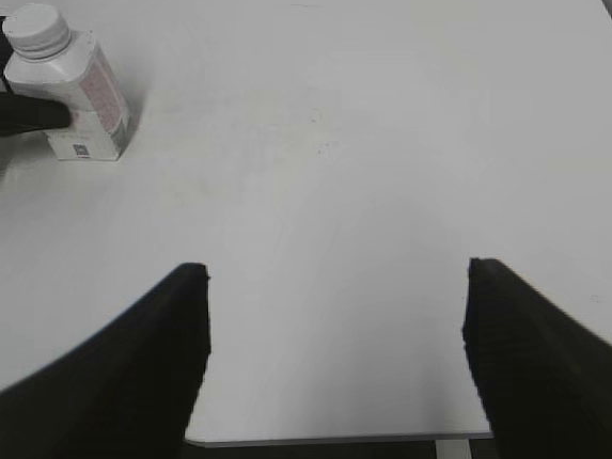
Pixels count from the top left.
Operator: Scanning the camera image from right to left, does the cap located at x=36, y=30 show up later than the gripper?
Robot: yes
Operator: In a left-right flipped copy of this image, is the gripper to the left or right of the bottle located at x=58, y=62?
Robot: left
